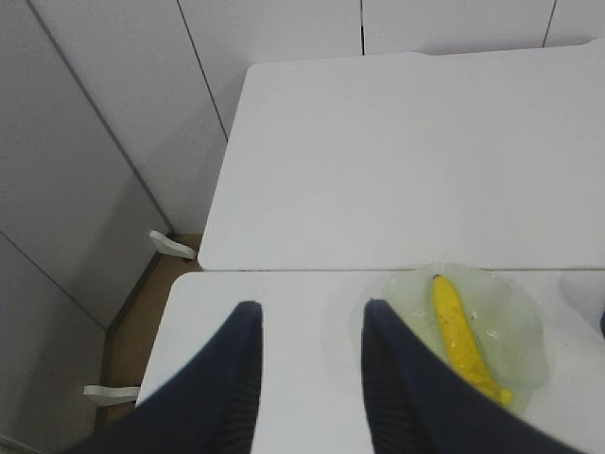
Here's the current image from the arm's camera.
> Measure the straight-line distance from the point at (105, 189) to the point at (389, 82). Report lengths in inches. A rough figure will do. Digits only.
34
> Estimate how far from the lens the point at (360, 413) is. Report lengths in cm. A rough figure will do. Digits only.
59
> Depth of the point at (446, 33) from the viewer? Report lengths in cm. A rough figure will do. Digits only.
105
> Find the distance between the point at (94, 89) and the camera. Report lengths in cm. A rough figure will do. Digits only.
125
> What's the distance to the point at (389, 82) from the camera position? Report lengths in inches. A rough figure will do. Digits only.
40
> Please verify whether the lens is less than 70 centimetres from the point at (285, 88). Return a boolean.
false
